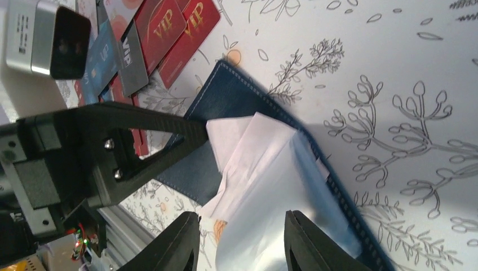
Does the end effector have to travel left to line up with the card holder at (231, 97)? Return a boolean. True
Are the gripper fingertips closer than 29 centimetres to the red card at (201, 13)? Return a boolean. True
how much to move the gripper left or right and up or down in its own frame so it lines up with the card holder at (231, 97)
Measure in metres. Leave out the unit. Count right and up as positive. -0.010, 0.025
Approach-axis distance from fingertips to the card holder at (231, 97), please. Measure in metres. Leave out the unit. 0.091
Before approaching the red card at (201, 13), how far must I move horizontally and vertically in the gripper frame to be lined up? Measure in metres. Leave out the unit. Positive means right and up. -0.034, 0.078
